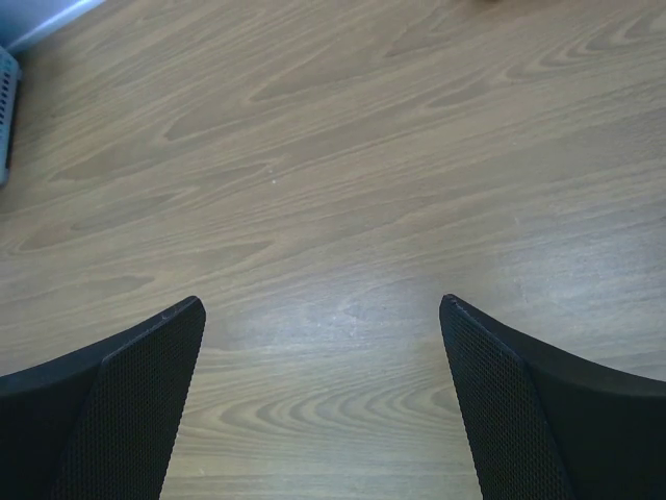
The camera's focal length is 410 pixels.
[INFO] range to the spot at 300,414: 30.2 cm
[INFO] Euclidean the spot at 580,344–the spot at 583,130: 13.6 cm
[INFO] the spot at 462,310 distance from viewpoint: 12.6 cm
